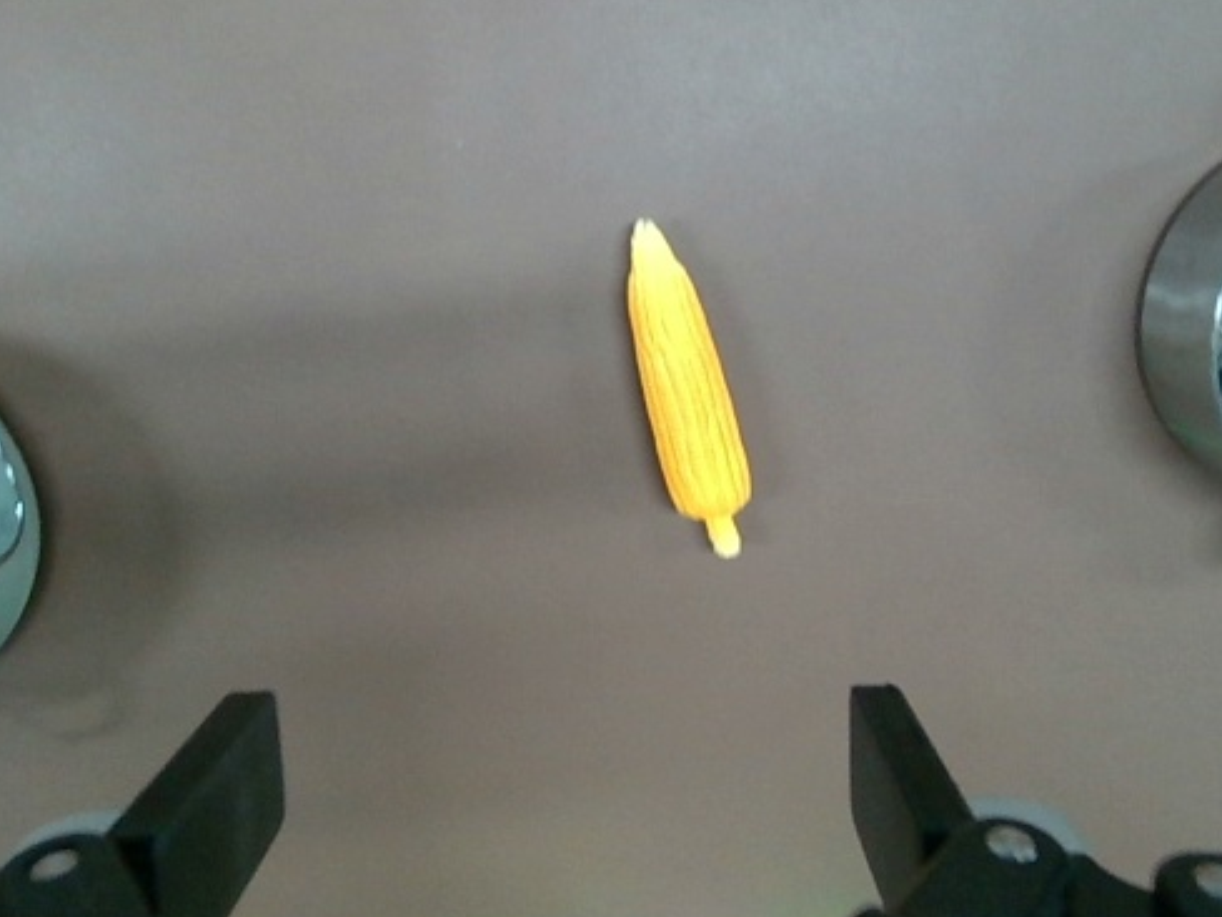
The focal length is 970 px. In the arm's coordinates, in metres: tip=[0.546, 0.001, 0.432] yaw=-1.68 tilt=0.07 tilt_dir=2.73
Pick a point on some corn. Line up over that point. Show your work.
Corn: pixel (702, 454)
Spot straight below the gripper: (621, 318)
Offset right in the picture ≈ 0.046 m
Offset up in the picture ≈ -0.073 m
Picture right, in the arm's axes = (cos(yaw), sin(yaw)) = (cos(-1.68), sin(-1.68)) = (-0.109, -0.994)
Picture up, in the arm's axes = (-sin(yaw), cos(yaw)) = (0.994, -0.109)
Move = offset right × picture right + offset up × picture up = 0.046 × (-0.109, -0.994) + (-0.073) × (0.994, -0.109) = (-0.078, -0.038) m
New position = tip + move = (0.546, 0.001) + (-0.078, -0.038) = (0.468, -0.037) m
Length of the move = √((-0.078)² + (-0.038)²) = 0.087 m
Lined up before moving (within 0.02 m)? 0.087 ≥ 0.02, so no
